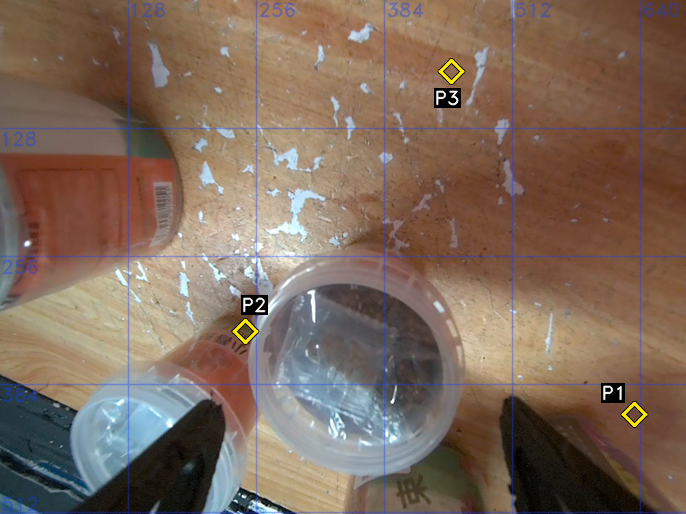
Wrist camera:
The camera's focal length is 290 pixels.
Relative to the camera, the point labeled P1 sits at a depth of 0.140 m.
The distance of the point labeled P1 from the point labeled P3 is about 0.181 m.
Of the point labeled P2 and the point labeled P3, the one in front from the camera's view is the point labeled P3.
